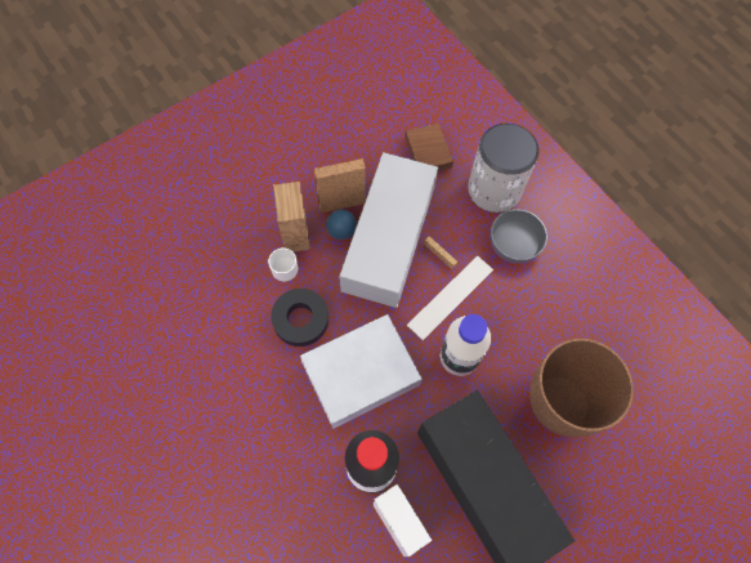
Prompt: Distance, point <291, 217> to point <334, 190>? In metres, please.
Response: 0.084m

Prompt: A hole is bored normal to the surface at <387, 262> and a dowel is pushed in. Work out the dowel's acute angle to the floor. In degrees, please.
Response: 90 degrees

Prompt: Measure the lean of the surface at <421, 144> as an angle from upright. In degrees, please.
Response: 90 degrees

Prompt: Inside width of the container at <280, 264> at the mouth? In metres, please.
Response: 0.033m

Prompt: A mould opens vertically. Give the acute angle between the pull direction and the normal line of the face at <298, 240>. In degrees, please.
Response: 90 degrees

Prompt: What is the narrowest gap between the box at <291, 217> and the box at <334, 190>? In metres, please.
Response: 0.021m

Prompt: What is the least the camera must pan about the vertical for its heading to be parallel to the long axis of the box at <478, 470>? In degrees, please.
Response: 32 degrees

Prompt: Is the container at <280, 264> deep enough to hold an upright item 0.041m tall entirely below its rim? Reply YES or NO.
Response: NO

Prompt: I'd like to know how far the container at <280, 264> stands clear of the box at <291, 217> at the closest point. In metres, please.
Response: 0.005m

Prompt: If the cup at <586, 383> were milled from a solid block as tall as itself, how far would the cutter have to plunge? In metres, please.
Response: 0.105m

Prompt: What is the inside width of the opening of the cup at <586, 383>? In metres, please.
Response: 0.094m

